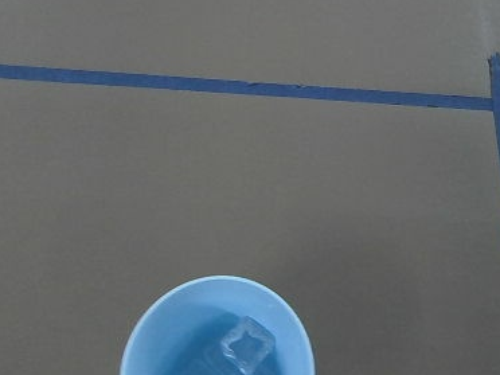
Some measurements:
width of the ice at pixel (249, 343) - 22 millimetres
the ice at pixel (249, 343) depth from viewpoint - 301 millimetres
